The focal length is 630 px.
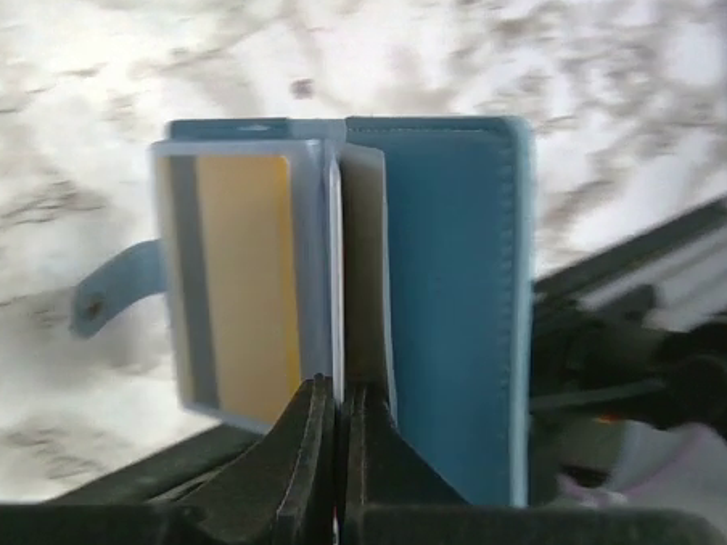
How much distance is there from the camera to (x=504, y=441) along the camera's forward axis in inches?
5.74

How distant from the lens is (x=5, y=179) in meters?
0.23

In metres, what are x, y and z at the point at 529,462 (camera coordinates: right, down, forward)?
(0.111, 0.126, 0.411)

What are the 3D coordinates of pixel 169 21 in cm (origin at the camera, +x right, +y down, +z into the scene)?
(-8.1, -10.5, 26.9)

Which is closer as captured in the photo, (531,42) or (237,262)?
(237,262)

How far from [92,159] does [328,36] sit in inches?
5.18

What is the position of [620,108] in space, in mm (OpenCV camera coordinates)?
(189, -121, 468)

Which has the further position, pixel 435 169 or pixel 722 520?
pixel 722 520

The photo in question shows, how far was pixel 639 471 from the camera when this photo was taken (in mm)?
499

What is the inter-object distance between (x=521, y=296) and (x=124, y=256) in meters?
0.18

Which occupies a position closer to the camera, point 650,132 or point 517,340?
point 517,340

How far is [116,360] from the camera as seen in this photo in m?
0.26

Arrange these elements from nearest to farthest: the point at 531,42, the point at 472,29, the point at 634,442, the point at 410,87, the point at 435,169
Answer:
the point at 435,169 < the point at 410,87 < the point at 472,29 < the point at 531,42 < the point at 634,442

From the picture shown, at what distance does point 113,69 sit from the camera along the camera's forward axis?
0.26m

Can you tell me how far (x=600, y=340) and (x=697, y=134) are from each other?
0.24 metres

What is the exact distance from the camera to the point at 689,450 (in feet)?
1.79

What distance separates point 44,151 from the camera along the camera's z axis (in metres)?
0.24

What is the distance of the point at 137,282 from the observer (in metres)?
0.26

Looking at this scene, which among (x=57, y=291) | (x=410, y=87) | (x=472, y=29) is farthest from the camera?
(x=472, y=29)

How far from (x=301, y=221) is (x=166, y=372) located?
161 millimetres

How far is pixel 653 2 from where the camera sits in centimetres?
49.1

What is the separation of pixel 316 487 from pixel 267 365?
6.5 centimetres

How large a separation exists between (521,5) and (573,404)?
0.26m
